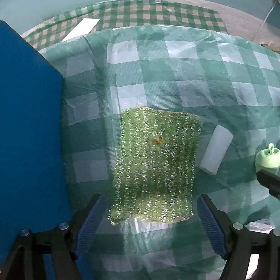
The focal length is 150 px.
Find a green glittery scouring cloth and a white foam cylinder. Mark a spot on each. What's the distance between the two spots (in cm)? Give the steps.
Green glittery scouring cloth: pixel (155, 165), depth ~ 12.8 cm
White foam cylinder: pixel (216, 150), depth ~ 13.3 cm
Offset in the image plane ~ 6.1 cm
Depth offset = 13.3 - 12.8 = 0.5 cm
Total distance = sqrt(offset in the image plane**2 + depth offset**2) = sqrt(6.1**2 + 0.5**2) = 6.1 cm
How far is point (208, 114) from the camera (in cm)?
14.3
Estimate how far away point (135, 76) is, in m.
0.138
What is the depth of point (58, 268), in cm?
4.0
